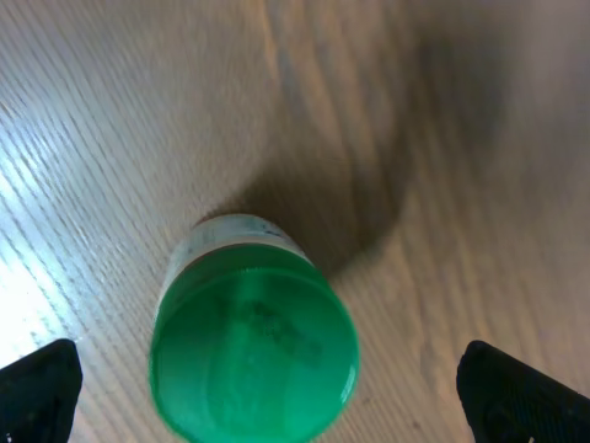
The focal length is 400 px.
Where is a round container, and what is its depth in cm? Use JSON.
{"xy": [253, 369], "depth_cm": 12.1}
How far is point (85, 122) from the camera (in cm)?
17.5
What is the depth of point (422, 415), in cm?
23.8
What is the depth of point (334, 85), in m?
0.188
